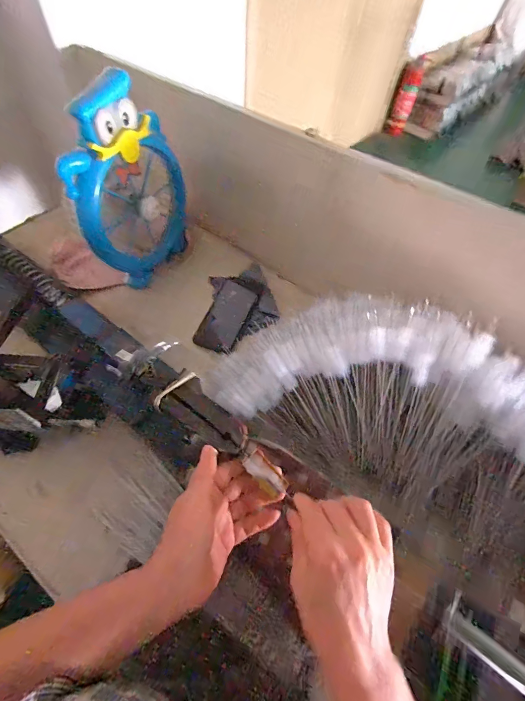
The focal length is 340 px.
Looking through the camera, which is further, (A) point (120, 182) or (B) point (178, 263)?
(B) point (178, 263)

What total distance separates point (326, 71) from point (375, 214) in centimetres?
170.4

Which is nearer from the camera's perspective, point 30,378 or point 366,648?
point 366,648

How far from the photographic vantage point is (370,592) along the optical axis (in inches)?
9.66

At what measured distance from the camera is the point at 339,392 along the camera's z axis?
1.528ft

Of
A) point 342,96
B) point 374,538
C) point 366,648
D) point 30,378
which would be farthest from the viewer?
point 342,96

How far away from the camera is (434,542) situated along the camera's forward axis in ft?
1.44

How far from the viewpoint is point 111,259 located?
603mm

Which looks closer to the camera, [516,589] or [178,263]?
[516,589]

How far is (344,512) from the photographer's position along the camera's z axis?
0.29 m

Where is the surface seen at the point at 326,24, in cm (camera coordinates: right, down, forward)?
(31.8, -161.4, 166.3)

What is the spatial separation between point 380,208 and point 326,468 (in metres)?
0.55

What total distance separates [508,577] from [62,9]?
1.18 m

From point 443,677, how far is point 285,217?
0.74 metres

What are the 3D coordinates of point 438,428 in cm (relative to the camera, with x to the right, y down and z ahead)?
(23.0, 10.2, 43.8)

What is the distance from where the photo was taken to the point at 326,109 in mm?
2039

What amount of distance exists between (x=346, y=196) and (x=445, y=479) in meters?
0.56

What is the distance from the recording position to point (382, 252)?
0.73 meters

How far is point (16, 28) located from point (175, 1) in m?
0.43

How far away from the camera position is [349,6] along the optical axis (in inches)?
65.31

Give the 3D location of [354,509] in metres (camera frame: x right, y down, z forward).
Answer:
(0.079, 0.137, 0.289)

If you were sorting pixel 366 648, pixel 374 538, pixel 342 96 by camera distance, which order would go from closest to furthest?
pixel 366 648
pixel 374 538
pixel 342 96

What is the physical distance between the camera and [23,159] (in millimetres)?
1020
